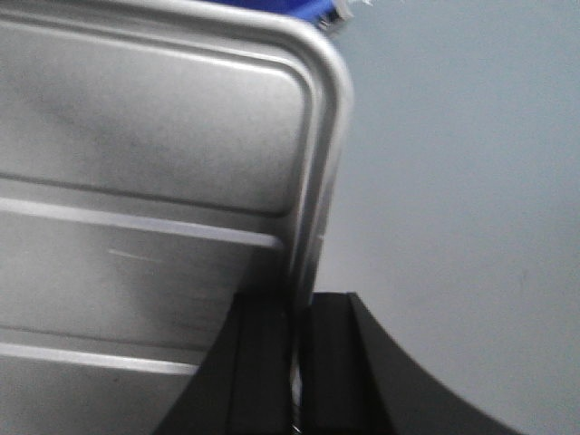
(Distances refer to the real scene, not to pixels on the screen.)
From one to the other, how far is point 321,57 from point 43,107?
0.060m

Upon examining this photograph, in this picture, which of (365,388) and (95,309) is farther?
(95,309)

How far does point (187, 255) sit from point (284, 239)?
0.080 ft

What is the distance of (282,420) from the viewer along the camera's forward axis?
6.7cm

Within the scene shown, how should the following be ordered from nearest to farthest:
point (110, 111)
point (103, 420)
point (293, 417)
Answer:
point (293, 417) < point (110, 111) < point (103, 420)

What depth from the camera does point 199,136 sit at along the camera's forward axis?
0.100 m

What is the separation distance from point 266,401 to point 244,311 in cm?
3.1

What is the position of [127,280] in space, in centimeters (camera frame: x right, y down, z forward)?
(-4.1, 2.0, 11.5)

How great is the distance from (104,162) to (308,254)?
0.051 metres

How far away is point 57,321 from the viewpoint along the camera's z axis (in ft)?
0.395

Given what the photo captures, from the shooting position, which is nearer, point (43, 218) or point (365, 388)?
point (365, 388)

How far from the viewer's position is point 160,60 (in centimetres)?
9.3

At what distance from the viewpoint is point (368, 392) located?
0.254 ft

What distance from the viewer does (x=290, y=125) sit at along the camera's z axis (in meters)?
0.099

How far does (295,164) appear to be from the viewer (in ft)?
0.336

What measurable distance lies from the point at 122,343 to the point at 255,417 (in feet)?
0.237

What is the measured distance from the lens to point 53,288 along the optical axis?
0.382 ft

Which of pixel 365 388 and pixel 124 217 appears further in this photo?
pixel 124 217

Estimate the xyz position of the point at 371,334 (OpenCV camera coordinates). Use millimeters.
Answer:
(17, 27, 92)

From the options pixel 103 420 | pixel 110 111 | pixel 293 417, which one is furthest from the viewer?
pixel 103 420

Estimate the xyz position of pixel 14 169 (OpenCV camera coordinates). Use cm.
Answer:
(-6.2, -0.8, 10.3)

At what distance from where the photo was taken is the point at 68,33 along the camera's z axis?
9.1cm
